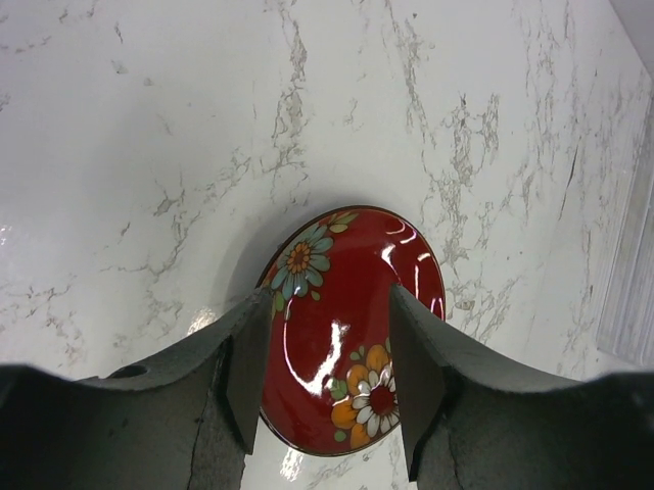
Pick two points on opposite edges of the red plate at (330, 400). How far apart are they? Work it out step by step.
Physical size ~ 15.6 cm
Edges: (350, 207), (354, 450)
Size in pixels = sqrt((354 - 350)**2 + (450 - 207)**2) = 243 px
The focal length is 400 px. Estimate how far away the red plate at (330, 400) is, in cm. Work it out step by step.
Distance from the camera = focal length * physical size / size in pixels = 400 * 15.6 / 243 = 25.7 cm
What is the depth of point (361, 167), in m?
0.271
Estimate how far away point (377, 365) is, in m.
0.279
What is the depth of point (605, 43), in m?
0.463
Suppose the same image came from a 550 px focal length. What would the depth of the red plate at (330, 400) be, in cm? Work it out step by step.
Distance from the camera = focal length * physical size / size in pixels = 550 * 15.6 / 243 = 35.3 cm
